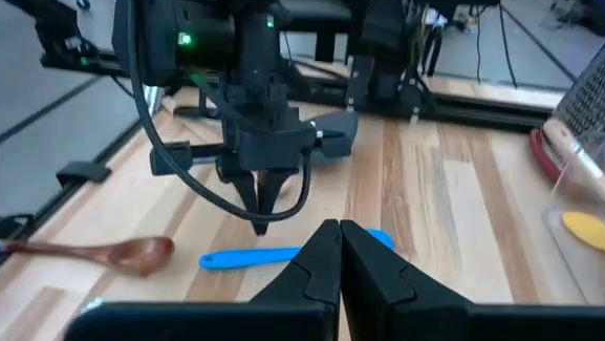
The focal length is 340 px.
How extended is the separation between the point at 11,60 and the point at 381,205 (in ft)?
10.159

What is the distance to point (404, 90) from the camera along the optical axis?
575 mm

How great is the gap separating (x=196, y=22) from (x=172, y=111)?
0.342m

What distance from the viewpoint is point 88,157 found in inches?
17.93

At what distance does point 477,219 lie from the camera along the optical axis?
0.407 metres

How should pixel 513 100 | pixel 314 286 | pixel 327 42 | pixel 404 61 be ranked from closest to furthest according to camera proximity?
pixel 314 286 → pixel 404 61 → pixel 513 100 → pixel 327 42

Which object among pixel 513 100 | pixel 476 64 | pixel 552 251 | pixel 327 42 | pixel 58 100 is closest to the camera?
pixel 552 251

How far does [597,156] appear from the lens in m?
0.414

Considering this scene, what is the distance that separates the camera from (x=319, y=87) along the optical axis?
0.610 metres

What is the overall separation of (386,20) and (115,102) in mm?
2090

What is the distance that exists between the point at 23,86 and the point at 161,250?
2556 mm

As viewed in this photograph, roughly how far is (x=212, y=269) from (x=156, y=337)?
323mm

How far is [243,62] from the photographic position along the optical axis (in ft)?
0.896

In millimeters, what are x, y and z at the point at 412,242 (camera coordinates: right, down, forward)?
(123, 81, 376)

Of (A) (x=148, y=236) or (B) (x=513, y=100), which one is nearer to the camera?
(A) (x=148, y=236)

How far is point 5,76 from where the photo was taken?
7.465 ft

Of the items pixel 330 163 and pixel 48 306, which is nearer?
pixel 48 306

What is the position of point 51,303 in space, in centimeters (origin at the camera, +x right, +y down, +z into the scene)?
(-22.3, 11.9, 30.3)

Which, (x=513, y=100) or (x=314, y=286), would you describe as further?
(x=513, y=100)

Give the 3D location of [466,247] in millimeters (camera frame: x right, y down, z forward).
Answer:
(182, 85, 374)

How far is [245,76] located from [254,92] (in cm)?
1.5

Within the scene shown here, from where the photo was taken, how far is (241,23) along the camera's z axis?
265 mm

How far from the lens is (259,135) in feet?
0.840
